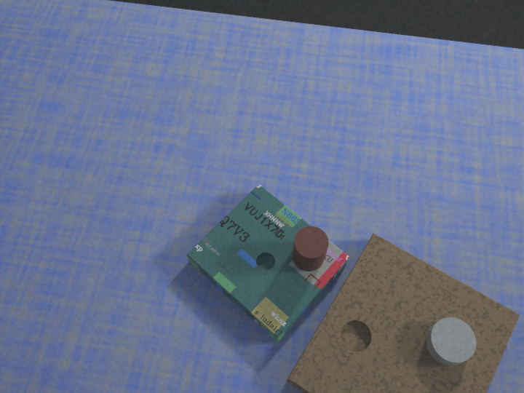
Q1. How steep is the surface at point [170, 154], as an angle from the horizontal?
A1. around 0 degrees

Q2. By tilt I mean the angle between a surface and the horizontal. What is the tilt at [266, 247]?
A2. around 0 degrees

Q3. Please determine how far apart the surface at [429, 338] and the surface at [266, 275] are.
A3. around 8 cm

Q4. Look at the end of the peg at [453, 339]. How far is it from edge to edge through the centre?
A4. around 2 cm

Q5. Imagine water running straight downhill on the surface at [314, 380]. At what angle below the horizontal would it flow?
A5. around 0 degrees

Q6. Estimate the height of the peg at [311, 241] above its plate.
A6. around 2 cm

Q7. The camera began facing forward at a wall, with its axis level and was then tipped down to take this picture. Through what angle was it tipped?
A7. around 64 degrees

